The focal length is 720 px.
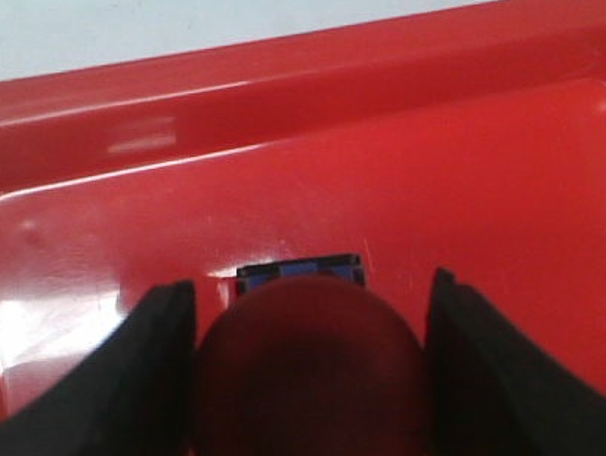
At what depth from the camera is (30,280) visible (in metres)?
0.216

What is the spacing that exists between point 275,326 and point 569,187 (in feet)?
0.548

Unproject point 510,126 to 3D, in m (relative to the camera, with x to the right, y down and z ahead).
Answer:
(0.071, -0.034, 0.244)

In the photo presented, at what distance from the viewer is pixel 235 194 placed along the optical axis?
227mm

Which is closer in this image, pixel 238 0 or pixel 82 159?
pixel 82 159

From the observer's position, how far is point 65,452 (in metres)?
0.073

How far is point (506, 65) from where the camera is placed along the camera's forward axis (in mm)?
228

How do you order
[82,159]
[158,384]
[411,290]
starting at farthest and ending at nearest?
[411,290]
[82,159]
[158,384]

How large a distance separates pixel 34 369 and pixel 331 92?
11.8 cm

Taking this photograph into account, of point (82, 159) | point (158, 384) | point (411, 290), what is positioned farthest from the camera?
point (411, 290)

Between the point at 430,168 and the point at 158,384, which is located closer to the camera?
the point at 158,384

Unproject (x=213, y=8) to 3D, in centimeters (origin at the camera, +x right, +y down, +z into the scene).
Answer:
(-3.0, -7.2, 23.5)

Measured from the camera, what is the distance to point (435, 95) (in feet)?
0.763

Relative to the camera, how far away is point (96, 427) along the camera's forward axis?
0.078 m

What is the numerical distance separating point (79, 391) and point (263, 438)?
32 mm

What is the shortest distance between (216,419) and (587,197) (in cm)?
17.8

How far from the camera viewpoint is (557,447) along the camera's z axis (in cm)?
7.4

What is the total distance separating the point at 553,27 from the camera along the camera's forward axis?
220mm

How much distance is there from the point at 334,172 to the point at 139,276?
69 mm

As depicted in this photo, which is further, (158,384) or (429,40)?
(429,40)

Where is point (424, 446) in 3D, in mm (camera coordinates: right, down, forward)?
(19, 33, 114)

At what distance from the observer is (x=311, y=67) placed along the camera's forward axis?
8.14 inches

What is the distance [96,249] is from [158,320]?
0.399 feet
